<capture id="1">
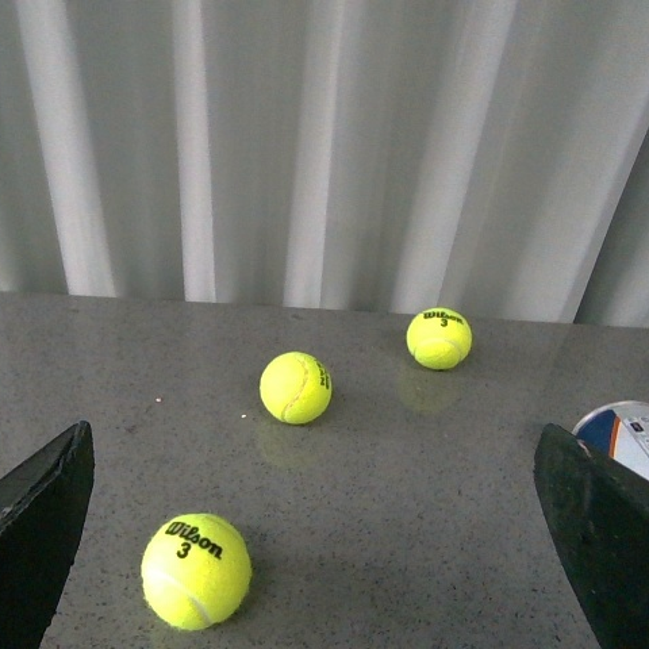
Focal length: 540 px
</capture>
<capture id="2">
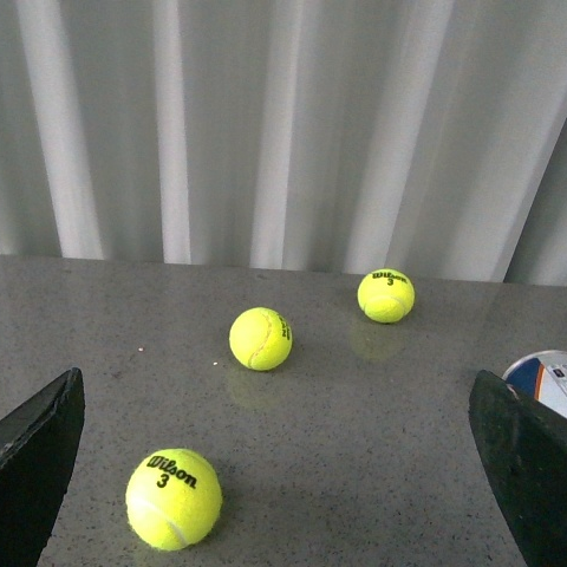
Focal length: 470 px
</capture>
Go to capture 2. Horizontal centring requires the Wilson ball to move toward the right.
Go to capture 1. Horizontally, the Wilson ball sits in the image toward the left.
